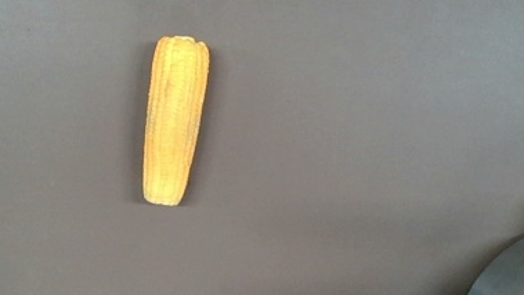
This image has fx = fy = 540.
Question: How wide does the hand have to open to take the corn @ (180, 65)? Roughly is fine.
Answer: Approximately 5 centimetres.

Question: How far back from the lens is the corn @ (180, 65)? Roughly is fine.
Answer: Estimated at 47 centimetres.

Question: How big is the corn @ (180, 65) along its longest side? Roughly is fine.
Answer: around 15 centimetres

